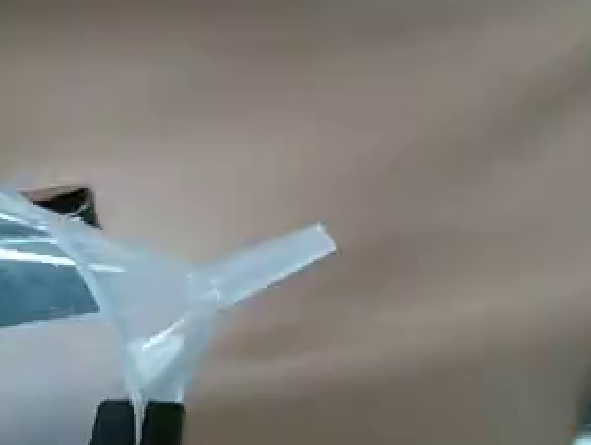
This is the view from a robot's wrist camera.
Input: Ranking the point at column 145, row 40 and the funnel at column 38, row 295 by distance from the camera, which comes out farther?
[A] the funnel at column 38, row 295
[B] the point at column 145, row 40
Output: B
